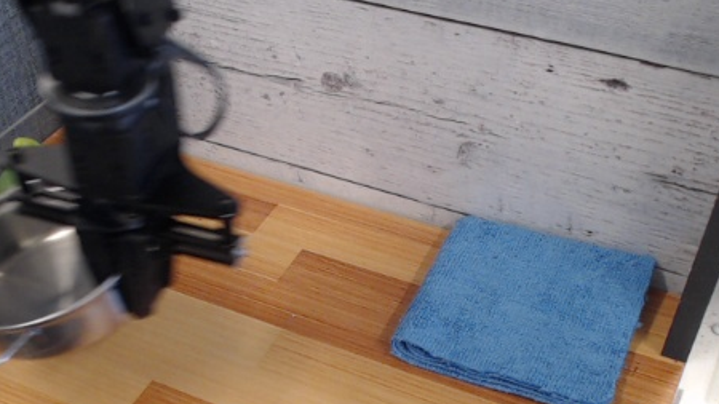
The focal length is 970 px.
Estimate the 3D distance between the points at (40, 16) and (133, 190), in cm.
7.4
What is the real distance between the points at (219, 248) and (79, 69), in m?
0.089
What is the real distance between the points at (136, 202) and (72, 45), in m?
0.067
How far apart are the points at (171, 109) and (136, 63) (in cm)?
4.0
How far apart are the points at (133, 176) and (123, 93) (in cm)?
3.6
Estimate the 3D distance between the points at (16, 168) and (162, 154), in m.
0.060
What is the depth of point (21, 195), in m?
0.410
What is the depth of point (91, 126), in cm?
35.6
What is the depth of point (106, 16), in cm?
32.0
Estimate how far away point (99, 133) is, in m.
0.357
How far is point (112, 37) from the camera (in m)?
0.326
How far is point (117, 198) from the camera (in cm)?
37.9
